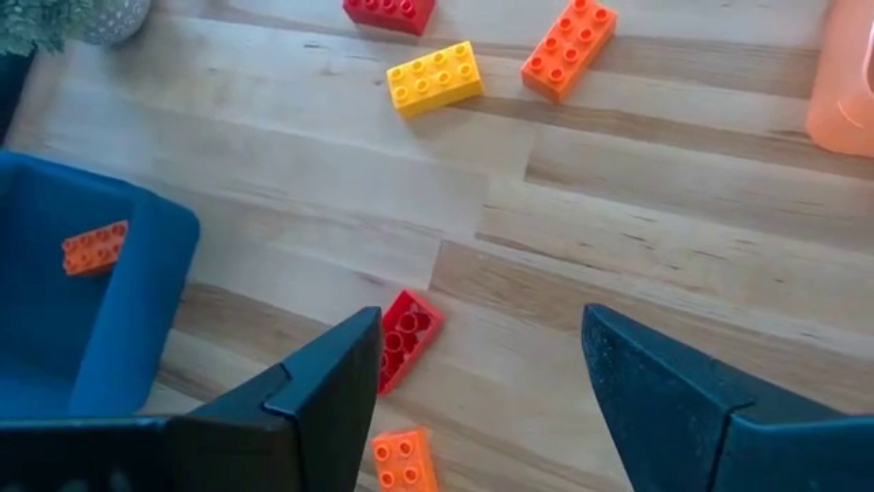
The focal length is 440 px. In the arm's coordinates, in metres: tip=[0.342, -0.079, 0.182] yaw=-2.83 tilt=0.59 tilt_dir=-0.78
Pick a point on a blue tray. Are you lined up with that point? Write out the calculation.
Blue tray: at (104, 328)
Going straight down, the gripper lands at: (550, 321)
Gap right in the picture ~ -0.290 m
Gap up in the picture ~ -0.005 m
Picture right, in the arm's axes = (cos(yaw), sin(yaw)) = (cos(-2.83), sin(-2.83)) = (-0.952, -0.307)
Picture up, in the arm's axes = (-sin(yaw), cos(yaw)) = (0.307, -0.952)
Move = gap right * picture right + gap up * picture up = -0.290 * (-0.952, -0.307) + (-0.005) * (0.307, -0.952) = (0.275, 0.094) m
Target = tip + move = (0.342, -0.079) + (0.275, 0.094) = (0.617, 0.015) m
Length of the move = sqrt(0.275**2 + 0.094**2) = 0.291 m
Lined up (within 0.02 m)? 0.291 >= 0.02, so no
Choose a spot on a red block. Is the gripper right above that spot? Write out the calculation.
Red block: at (411, 319)
Going straight down, the gripper lands at: (550, 321)
Gap right in the picture ~ -0.089 m
Gap up in the picture ~ 0.001 m
Picture right, in the arm's axes = (cos(yaw), sin(yaw)) = (cos(-2.83), sin(-2.83)) = (-0.952, -0.307)
Picture up, in the arm's axes = (-sin(yaw), cos(yaw)) = (0.307, -0.952)
Move = gap right * picture right + gap up * picture up = -0.089 * (-0.952, -0.307) + 0.001 * (0.307, -0.952) = (0.085, 0.026) m
Target = tip + move = (0.342, -0.079) + (0.085, 0.026) = (0.427, -0.053) m
Length of the move = sqrt(0.085**2 + 0.026**2) = 0.089 m
Lined up (within 0.02 m)? 0.089 >= 0.02, so no
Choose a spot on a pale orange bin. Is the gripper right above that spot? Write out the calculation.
Pale orange bin: at (841, 101)
Going straight down, the gripper lands at: (550, 321)
Gap right in the picture ~ 0.155 m
Gap up in the picture ~ 0.112 m
Picture right, in the arm's axes = (cos(yaw), sin(yaw)) = (cos(-2.83), sin(-2.83)) = (-0.952, -0.307)
Picture up, in the arm's axes = (-sin(yaw), cos(yaw)) = (0.307, -0.952)
Move = gap right * picture right + gap up * picture up = 0.155 * (-0.952, -0.307) + 0.112 * (0.307, -0.952) = (-0.113, -0.154) m
Target = tip + move = (0.342, -0.079) + (-0.113, -0.154) = (0.229, -0.233) m
Length of the move = sqrt((-0.113)**2 + (-0.154)**2) = 0.191 m
Lined up (within 0.02 m)? 0.191 >= 0.02, so no
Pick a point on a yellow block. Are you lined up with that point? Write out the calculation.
Yellow block: at (434, 81)
Going straight down, the gripper lands at: (550, 321)
Gap right in the picture ~ -0.072 m
Gap up in the picture ~ 0.168 m
Picture right, in the arm's axes = (cos(yaw), sin(yaw)) = (cos(-2.83), sin(-2.83)) = (-0.952, -0.307)
Picture up, in the arm's axes = (-sin(yaw), cos(yaw)) = (0.307, -0.952)
Move = gap right * picture right + gap up * picture up = -0.072 * (-0.952, -0.307) + 0.168 * (0.307, -0.952) = (0.120, -0.138) m
Target = tip + move = (0.342, -0.079) + (0.120, -0.138) = (0.462, -0.217) m
Length of the move = sqrt(0.120**2 + (-0.138)**2) = 0.183 m
Lined up (within 0.02 m)? 0.183 >= 0.02, so no
